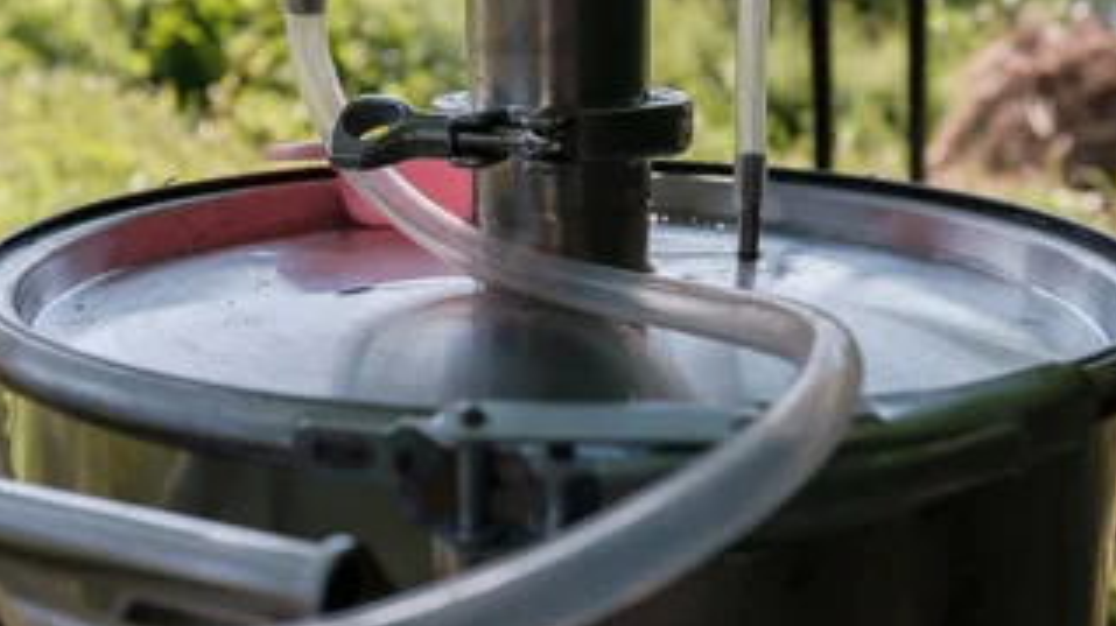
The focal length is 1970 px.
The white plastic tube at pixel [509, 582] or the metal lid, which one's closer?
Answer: white plastic tube
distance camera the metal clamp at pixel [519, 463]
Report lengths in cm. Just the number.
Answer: 42
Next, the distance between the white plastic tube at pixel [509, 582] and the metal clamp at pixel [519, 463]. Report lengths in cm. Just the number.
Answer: 3
